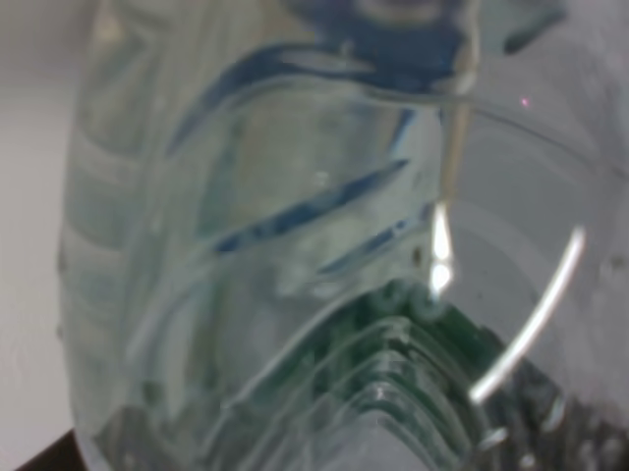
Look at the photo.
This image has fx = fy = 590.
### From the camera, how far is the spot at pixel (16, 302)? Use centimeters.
27.6

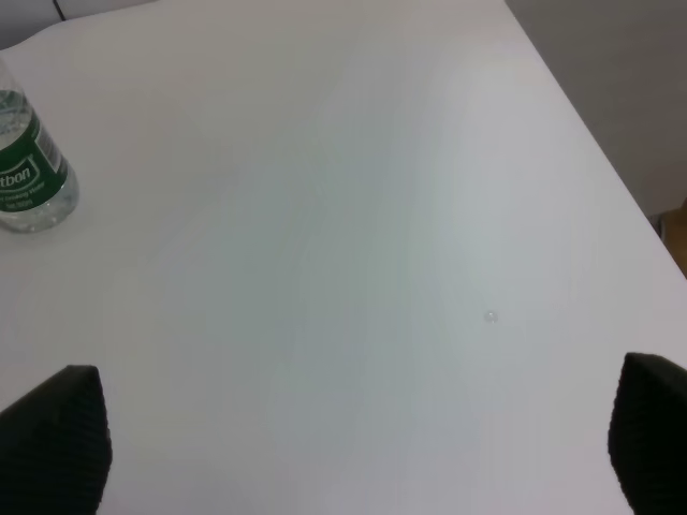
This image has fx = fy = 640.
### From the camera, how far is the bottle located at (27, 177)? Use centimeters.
42.6

